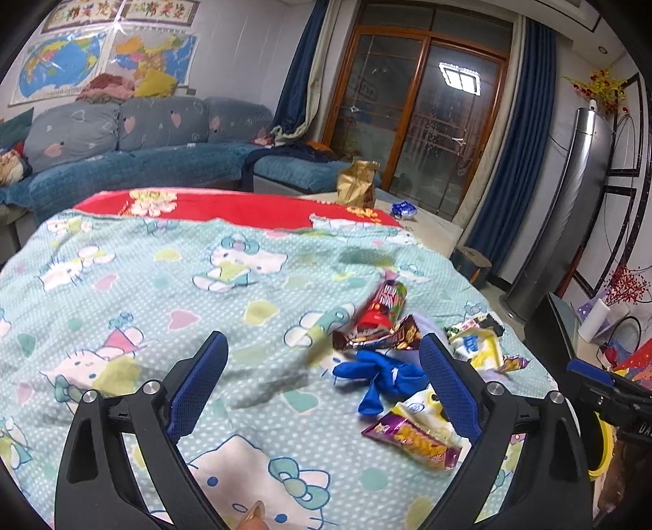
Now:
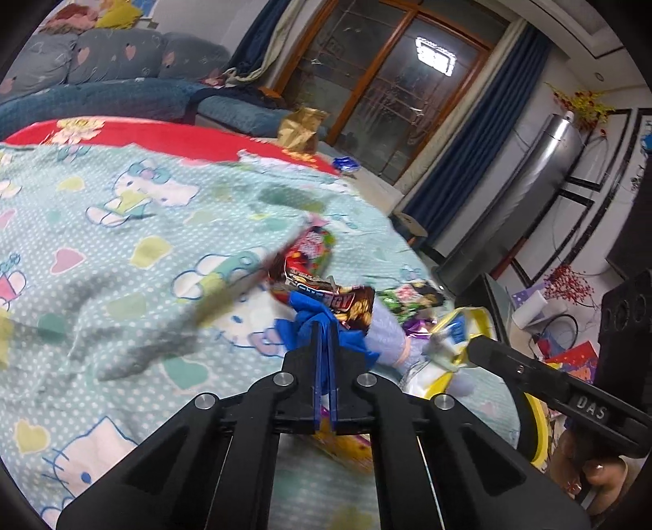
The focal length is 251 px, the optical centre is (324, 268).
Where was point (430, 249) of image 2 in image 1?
[496, 278]
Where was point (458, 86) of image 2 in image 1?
[490, 106]
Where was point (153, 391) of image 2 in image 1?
[276, 414]
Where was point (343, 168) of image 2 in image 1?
[403, 213]
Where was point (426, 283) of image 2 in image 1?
[487, 316]
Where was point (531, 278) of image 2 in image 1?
[593, 288]
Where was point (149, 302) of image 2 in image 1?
[268, 350]
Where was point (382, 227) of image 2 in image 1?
[444, 270]
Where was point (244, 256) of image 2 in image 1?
[337, 311]
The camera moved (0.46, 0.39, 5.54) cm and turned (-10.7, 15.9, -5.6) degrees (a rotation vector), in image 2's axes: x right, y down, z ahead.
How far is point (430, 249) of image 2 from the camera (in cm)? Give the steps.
Match in image 1: (496, 278)
Lens distortion: too large to triangulate
Estimated depth ≈ 215.2 cm
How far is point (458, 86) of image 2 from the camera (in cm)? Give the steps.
Match in image 1: (490, 106)
Lens distortion: too large to triangulate
Estimated depth ≈ 162.8 cm
